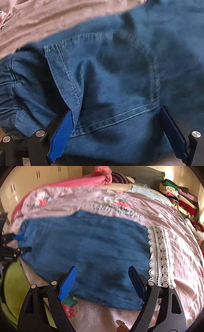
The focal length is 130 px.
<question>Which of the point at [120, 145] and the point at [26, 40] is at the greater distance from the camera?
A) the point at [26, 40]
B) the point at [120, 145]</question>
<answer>A</answer>
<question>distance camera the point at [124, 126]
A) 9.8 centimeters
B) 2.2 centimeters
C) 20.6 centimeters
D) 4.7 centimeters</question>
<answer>A</answer>
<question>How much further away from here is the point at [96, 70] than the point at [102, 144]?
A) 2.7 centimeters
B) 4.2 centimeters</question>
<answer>A</answer>
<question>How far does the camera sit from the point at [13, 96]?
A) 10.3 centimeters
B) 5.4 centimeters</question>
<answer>A</answer>
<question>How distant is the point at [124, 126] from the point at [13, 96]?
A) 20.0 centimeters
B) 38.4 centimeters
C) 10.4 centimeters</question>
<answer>C</answer>
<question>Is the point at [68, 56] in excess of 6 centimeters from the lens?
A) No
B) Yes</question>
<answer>B</answer>
